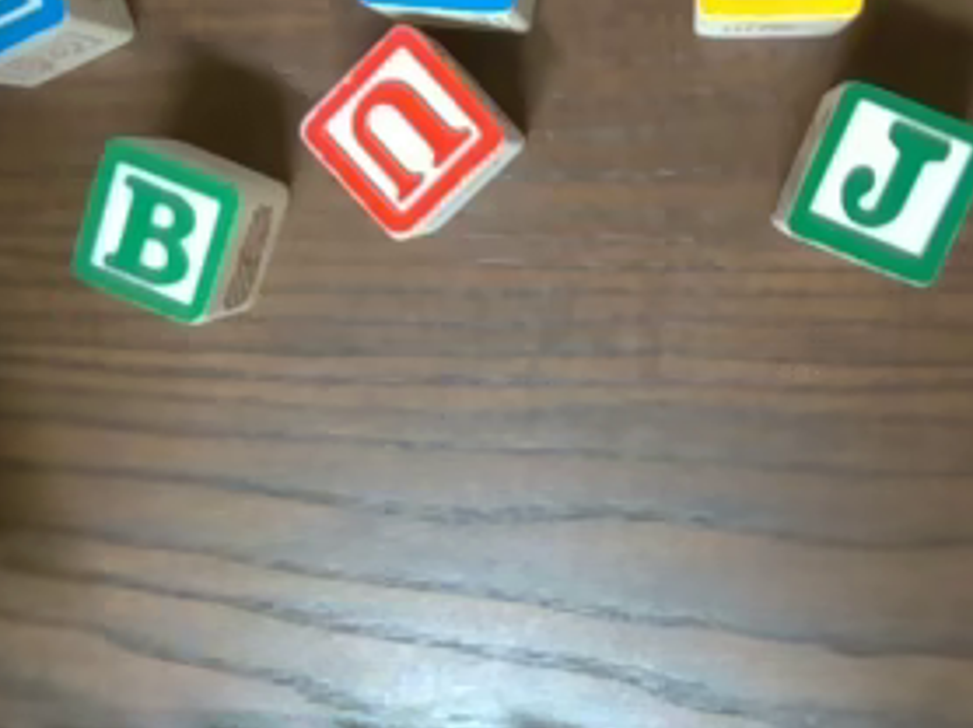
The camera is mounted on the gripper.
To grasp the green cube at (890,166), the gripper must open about 3.2 centimeters.
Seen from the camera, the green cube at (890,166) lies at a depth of 20.9 centimeters.
